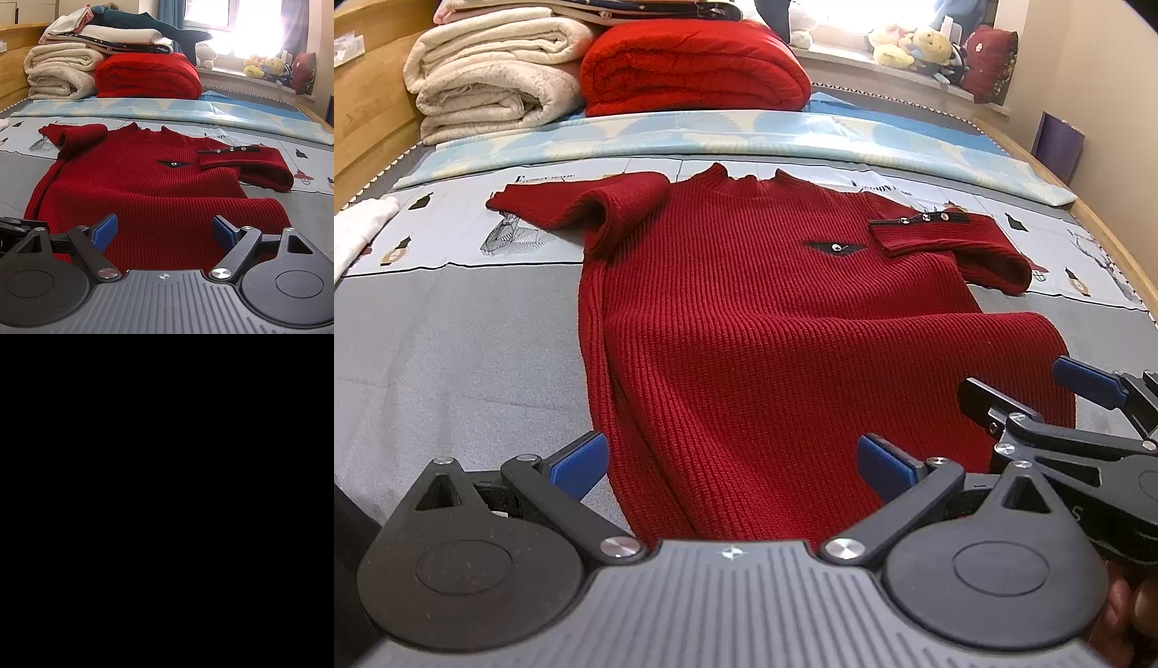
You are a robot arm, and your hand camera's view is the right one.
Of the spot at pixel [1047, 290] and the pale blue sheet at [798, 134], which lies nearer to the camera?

The spot at pixel [1047, 290], by the look of it.

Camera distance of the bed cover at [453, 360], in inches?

Close to 13.1 in.

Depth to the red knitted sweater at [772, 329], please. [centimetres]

I'd say 32.8 cm.

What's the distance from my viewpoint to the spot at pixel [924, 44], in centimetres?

Estimated at 104.1 cm.

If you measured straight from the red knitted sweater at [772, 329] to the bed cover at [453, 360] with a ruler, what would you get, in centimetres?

Around 33.9 cm, point to point.

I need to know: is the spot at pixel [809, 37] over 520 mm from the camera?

Yep.

